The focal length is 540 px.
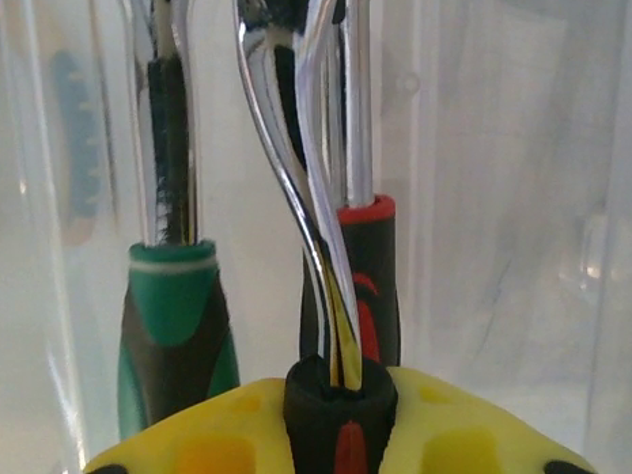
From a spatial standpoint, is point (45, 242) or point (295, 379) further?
point (45, 242)

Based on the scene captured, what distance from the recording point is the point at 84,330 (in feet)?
0.629

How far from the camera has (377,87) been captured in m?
0.174

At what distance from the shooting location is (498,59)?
0.566 ft

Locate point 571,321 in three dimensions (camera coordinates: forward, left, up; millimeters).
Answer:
(200, -96, -31)

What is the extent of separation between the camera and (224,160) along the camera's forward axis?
0.577ft

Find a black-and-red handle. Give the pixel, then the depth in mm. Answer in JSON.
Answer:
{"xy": [341, 461], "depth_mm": 68}

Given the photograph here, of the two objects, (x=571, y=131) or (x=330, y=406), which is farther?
(x=571, y=131)

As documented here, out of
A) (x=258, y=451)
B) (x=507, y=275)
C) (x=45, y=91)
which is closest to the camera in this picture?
(x=258, y=451)

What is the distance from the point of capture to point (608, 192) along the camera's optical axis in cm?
18.6

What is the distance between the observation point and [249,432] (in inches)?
2.85

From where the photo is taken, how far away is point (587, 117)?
0.586 ft

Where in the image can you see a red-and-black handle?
(369, 264)

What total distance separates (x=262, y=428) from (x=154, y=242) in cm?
4.2

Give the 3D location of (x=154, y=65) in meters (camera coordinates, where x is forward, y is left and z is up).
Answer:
(0.089, 0.027, 0.029)

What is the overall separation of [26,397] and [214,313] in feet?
0.450

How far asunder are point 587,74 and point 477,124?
0.040 metres

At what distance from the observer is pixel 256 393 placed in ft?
0.272

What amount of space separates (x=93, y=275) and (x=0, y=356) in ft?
0.156
